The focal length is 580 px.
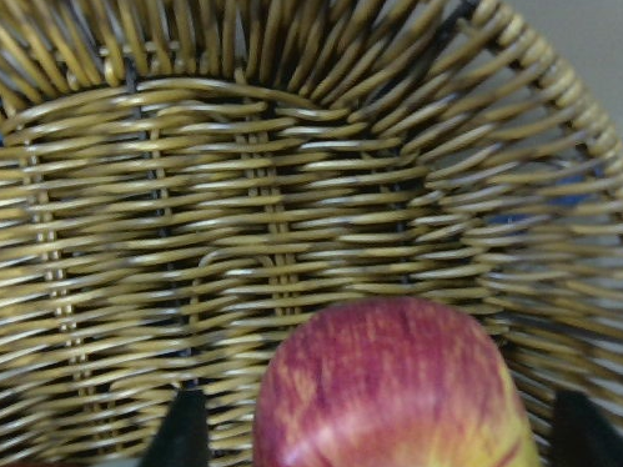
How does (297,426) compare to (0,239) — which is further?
(0,239)

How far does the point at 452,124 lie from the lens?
147 millimetres

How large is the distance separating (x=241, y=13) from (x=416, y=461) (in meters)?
0.108

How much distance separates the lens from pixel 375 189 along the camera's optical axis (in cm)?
16.1

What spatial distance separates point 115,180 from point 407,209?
0.080 metres

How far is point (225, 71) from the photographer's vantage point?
0.152 m

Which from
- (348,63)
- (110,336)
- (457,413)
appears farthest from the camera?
(110,336)

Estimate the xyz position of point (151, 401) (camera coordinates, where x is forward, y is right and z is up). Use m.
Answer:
(0.168, -0.046, -0.048)

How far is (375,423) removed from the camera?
0.354 feet

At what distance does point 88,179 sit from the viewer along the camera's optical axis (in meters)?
0.154

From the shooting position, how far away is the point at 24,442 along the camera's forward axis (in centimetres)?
16.9

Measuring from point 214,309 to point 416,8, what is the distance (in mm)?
95

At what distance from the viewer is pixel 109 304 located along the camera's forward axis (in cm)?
16.3

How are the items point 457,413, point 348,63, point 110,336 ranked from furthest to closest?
point 110,336 > point 348,63 > point 457,413

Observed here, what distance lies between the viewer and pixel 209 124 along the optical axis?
15.4 cm

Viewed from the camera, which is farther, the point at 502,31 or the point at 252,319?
the point at 252,319

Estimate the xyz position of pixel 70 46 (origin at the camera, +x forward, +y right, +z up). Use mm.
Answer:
(143, -60, 46)

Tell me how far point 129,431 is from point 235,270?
0.058 m

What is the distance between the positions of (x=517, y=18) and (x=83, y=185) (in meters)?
0.115

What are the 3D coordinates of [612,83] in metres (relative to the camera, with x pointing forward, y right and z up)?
(0.160, 0.085, 0.042)

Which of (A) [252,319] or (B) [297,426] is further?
(A) [252,319]

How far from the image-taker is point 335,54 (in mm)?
144
